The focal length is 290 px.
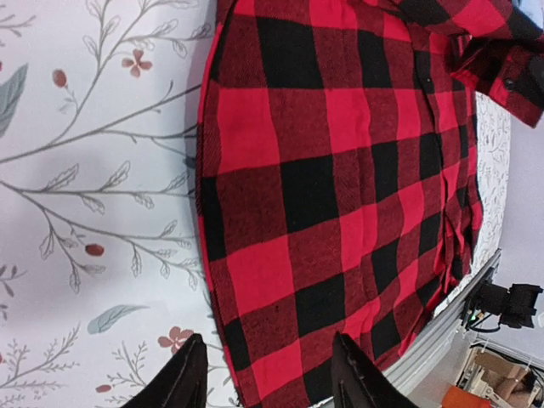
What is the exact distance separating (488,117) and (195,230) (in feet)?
1.601

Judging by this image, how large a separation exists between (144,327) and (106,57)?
0.122 m

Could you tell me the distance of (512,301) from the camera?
40.7 centimetres

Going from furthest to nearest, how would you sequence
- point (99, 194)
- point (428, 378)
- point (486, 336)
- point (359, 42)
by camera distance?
point (486, 336) > point (428, 378) > point (359, 42) > point (99, 194)

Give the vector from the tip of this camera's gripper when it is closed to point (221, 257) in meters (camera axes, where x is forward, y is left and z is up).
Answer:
(0.043, 0.023, 0.024)

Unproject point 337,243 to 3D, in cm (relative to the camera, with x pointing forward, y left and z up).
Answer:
(18.1, -4.4, -2.8)

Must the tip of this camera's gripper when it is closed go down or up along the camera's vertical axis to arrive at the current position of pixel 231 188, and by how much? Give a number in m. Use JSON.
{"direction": "up", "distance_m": 0.057}

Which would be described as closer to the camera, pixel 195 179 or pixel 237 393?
pixel 195 179

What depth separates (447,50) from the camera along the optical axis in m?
0.218

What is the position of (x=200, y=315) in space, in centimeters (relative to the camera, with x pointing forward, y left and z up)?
(13.8, 3.5, -5.9)

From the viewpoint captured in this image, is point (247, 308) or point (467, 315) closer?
point (247, 308)

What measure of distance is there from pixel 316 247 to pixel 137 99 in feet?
0.416

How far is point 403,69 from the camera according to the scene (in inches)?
7.91

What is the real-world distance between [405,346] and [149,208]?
29.3cm

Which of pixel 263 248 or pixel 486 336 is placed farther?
pixel 486 336

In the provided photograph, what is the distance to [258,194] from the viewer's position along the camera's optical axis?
14.4 centimetres

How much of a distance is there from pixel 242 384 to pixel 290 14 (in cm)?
22.1

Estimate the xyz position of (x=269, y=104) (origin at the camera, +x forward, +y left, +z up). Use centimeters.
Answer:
(13.9, 0.0, 4.8)

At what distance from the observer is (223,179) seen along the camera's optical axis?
5.17 inches

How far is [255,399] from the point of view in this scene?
0.166m

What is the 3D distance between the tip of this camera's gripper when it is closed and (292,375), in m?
0.118

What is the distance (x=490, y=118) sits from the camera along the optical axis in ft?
1.249

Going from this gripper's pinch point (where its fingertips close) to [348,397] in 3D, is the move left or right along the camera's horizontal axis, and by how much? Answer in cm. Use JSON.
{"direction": "right", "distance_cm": 2.4}

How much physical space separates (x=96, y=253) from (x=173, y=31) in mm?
101

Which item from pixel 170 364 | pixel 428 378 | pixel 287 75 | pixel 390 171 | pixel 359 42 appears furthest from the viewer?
pixel 428 378

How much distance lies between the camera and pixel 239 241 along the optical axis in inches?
5.58

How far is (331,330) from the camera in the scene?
19.3cm
